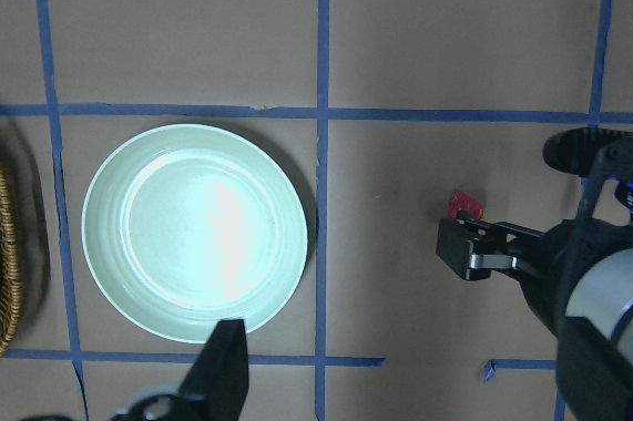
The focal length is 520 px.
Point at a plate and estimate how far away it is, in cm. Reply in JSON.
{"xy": [195, 232], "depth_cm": 47.2}
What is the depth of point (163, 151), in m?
0.454
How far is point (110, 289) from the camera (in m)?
0.468
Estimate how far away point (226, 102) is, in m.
0.452
